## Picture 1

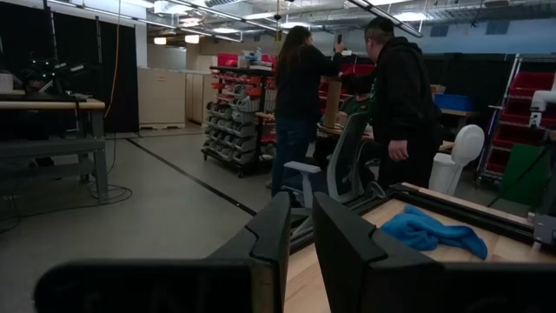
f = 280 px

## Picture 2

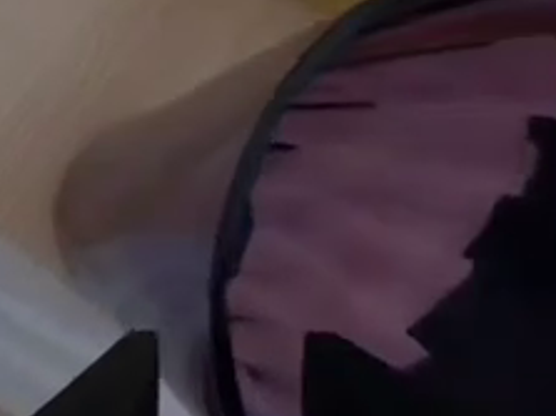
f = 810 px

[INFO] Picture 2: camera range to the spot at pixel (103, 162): 25 centimeters
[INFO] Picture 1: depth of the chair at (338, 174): 204 centimeters
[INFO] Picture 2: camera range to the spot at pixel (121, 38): 25 centimeters
